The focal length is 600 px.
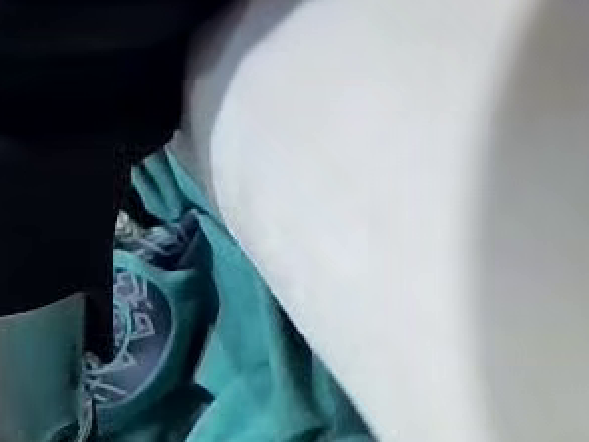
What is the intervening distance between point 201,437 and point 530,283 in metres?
0.112

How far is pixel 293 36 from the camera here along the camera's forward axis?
0.066 meters

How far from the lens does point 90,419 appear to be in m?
0.128

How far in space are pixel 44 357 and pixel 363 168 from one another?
0.074m

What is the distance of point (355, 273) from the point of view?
0.062 metres

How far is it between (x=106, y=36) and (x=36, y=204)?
27 mm

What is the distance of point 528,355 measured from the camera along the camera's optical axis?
45mm

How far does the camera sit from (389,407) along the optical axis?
59mm

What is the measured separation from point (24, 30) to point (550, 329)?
0.058m

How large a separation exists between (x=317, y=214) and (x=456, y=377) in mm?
24

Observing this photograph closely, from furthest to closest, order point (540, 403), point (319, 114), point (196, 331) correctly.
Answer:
1. point (196, 331)
2. point (319, 114)
3. point (540, 403)

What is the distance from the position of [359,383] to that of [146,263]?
0.129 metres

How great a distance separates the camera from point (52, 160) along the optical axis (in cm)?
7.9

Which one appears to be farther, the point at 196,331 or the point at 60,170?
the point at 196,331

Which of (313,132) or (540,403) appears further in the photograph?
(313,132)

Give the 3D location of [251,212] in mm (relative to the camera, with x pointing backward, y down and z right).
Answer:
(-75, -1, -5)

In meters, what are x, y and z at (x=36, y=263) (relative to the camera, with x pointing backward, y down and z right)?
(-0.091, 0.006, -0.037)

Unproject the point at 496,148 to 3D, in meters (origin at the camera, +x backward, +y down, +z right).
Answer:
(-0.049, -0.006, 0.017)

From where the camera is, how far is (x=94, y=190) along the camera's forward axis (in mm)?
86

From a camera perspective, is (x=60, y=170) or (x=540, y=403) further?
(x=60, y=170)

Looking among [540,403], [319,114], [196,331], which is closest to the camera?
[540,403]

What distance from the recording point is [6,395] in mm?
111

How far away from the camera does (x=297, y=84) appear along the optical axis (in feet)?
0.217
